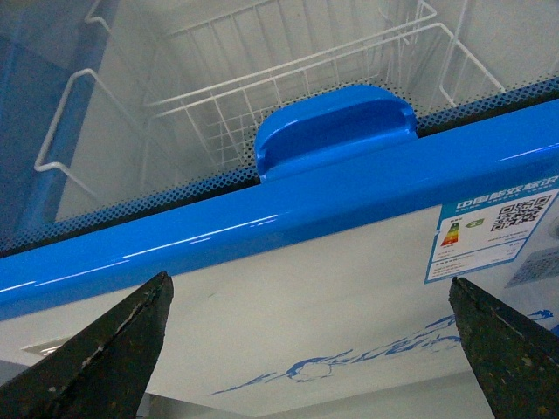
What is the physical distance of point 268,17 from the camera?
1.911ft

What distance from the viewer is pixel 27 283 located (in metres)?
0.177

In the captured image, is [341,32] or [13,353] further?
[341,32]

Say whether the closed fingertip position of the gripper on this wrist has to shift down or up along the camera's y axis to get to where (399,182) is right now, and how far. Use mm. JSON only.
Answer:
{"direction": "up", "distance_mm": 36}

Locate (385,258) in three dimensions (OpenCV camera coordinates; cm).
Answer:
(6.3, 2.6, 20.6)

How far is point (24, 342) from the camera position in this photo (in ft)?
0.734

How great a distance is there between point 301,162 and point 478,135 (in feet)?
0.269

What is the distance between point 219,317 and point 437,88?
40.7cm

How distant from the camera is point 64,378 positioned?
60 millimetres

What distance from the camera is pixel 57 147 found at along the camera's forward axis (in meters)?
0.286

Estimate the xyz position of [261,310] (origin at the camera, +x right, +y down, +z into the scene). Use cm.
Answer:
(-1.2, 6.5, 23.6)

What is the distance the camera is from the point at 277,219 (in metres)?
0.163

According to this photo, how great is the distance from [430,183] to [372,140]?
3.4cm

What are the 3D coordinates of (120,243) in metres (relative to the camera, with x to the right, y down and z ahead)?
(-0.080, 0.015, 0.175)

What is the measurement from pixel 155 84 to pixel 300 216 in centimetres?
42.8

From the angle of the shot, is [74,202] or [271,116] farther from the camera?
[74,202]

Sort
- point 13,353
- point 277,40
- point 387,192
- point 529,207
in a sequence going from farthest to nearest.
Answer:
point 277,40, point 13,353, point 529,207, point 387,192

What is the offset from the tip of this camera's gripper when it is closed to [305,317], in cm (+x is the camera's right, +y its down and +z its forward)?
(1.0, 5.5, 15.5)

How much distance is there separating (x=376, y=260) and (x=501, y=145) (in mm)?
89

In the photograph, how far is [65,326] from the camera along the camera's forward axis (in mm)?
216

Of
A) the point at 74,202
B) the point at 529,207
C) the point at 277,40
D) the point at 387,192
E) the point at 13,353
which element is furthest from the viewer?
the point at 277,40

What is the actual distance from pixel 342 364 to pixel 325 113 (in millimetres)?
352

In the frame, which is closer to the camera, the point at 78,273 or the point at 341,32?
the point at 78,273

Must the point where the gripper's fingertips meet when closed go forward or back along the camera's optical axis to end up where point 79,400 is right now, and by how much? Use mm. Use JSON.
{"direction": "back", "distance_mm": 40}

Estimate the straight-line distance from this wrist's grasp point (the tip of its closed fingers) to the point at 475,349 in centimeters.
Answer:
4.5

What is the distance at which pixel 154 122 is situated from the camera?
457 mm

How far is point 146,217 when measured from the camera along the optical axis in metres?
0.178
